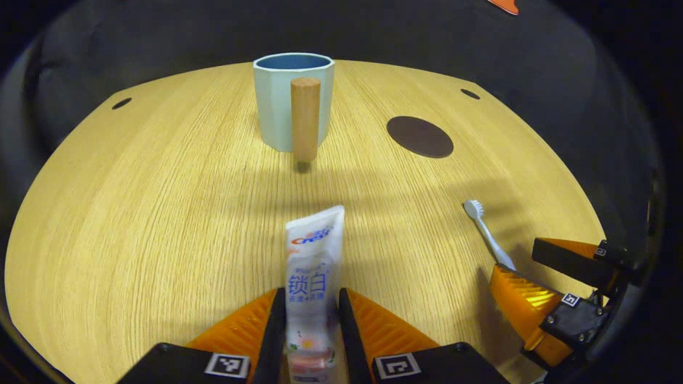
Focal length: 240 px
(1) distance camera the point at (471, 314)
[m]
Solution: 0.146
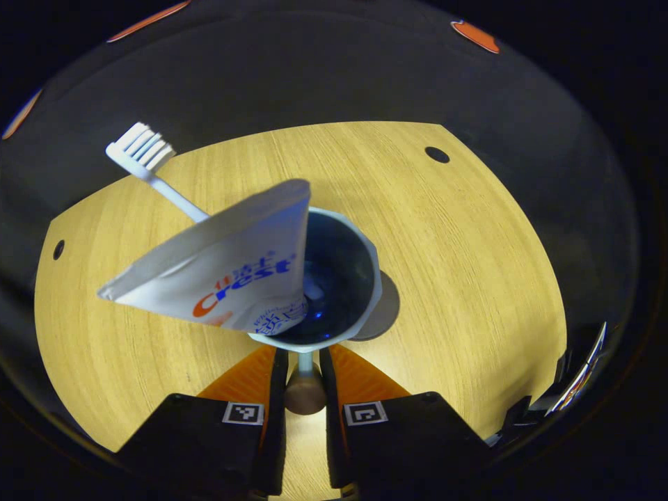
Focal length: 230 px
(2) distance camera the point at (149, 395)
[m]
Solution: 0.153
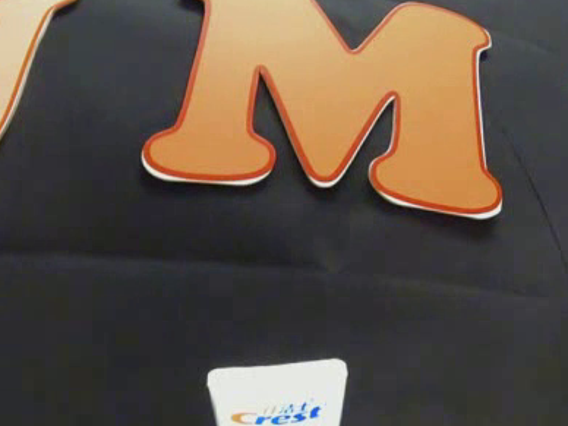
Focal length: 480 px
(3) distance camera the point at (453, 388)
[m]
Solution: 0.462
